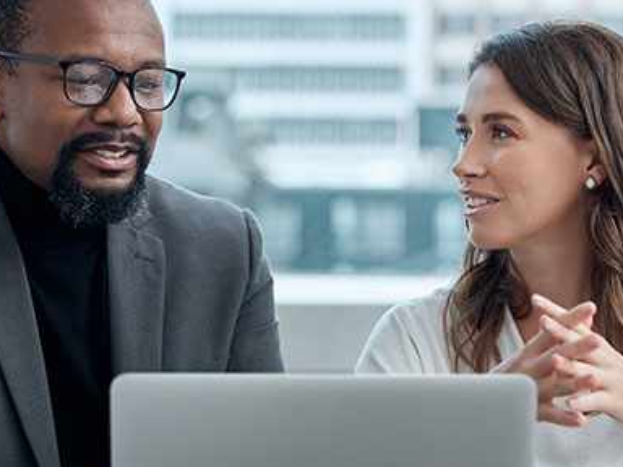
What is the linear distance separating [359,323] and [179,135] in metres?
0.60

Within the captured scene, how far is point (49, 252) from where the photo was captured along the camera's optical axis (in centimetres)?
199

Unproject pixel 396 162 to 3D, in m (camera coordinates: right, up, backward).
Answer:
(0.20, 0.16, -2.78)

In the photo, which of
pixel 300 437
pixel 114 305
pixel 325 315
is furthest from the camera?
pixel 325 315

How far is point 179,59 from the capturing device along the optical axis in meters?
2.75

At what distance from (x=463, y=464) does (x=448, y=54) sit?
1843 mm

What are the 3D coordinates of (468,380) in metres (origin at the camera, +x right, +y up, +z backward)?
(0.14, -0.13, -1.08)

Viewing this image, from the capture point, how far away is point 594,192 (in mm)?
2059

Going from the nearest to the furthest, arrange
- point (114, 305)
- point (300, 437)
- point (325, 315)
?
point (300, 437) < point (114, 305) < point (325, 315)

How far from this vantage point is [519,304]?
2.08 meters

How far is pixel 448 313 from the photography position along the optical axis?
2.05 metres

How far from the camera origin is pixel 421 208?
2783 millimetres

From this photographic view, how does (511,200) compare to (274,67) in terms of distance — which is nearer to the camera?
(511,200)

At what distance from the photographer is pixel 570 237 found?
81.6 inches

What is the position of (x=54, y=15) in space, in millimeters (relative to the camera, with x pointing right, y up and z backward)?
(-401, 340, -1903)

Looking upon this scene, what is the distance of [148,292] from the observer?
198 cm

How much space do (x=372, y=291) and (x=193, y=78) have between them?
2.08 ft

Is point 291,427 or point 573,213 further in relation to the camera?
point 573,213

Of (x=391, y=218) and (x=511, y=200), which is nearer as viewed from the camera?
(x=511, y=200)

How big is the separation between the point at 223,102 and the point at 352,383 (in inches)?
70.1

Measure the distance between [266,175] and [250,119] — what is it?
14 centimetres

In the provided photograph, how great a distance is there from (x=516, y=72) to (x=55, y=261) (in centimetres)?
82

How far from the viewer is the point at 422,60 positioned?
2783mm
